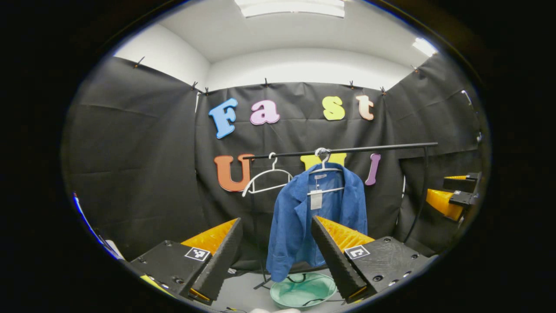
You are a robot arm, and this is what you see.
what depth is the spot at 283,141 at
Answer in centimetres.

93.6

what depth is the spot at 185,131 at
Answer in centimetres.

85.0

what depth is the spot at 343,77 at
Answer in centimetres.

104.0

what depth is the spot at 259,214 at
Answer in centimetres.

92.0

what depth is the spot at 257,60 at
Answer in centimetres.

139.0

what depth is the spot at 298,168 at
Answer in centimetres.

90.9

